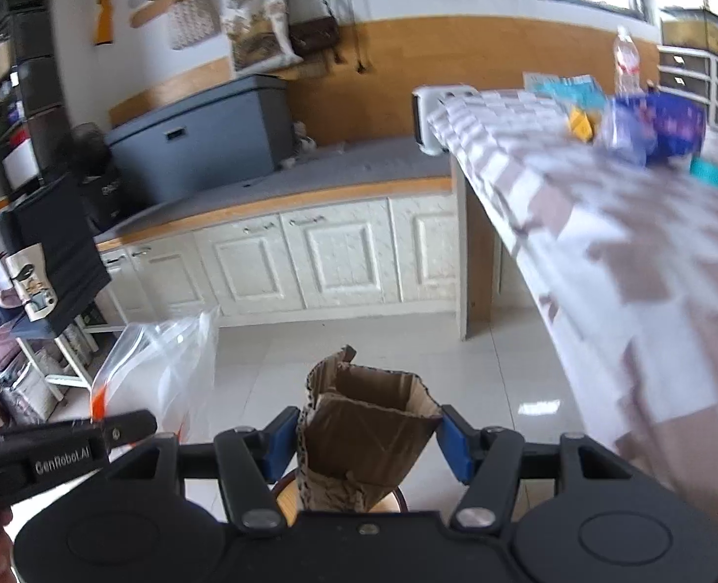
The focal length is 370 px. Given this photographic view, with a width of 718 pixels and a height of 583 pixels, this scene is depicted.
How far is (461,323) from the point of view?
1108 millimetres

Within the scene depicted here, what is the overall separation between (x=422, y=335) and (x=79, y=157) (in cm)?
158.1

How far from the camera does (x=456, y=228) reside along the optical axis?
101.2 cm

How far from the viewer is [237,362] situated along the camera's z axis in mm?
1248

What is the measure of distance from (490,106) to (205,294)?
1.180m

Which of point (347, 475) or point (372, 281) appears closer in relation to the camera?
point (347, 475)

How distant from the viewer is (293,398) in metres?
1.058

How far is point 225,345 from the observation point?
1.342 m

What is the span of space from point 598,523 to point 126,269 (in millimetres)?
1609

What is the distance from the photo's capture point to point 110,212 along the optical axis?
1.223m

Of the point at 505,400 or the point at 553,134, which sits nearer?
the point at 553,134

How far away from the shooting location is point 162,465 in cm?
7.0

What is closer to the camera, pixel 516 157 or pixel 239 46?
pixel 516 157

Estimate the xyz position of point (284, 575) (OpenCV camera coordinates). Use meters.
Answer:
(-0.011, 0.040, 0.040)

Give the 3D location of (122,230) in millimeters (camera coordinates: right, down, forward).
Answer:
(-918, -255, 1201)

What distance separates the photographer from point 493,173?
0.887 ft

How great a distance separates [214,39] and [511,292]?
1638 millimetres

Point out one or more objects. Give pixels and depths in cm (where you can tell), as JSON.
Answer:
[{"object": "blue bag", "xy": [669, 120]}, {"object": "checked cloth", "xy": [635, 238], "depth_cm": 11.8}, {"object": "bottle", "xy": [625, 56]}, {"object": "round wooden seat", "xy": [285, 498]}]
